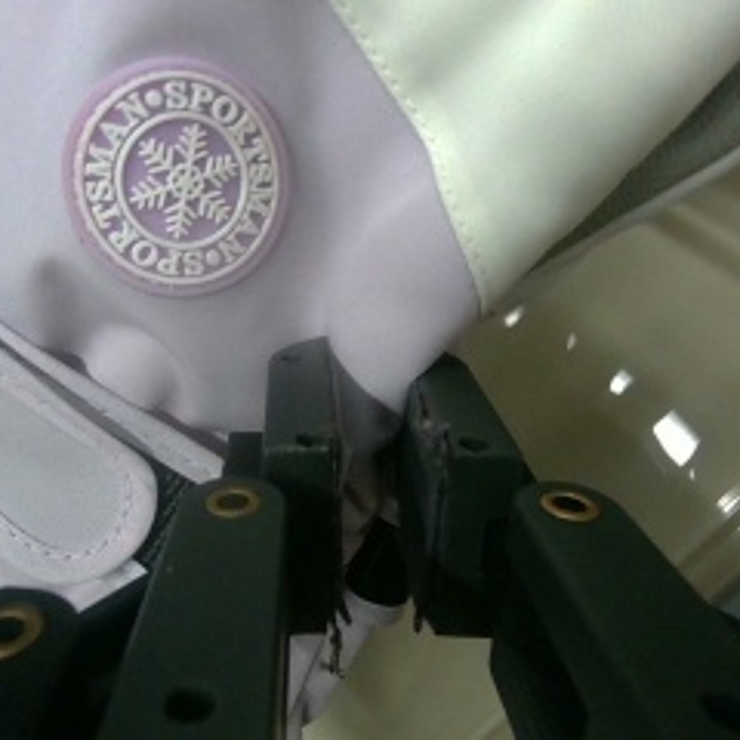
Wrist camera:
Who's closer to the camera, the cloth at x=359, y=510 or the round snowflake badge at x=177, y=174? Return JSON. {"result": "round snowflake badge"}
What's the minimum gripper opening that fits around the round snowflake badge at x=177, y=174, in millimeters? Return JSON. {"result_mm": 26}
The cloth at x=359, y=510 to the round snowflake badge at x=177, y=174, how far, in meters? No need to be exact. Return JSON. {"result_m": 0.06}
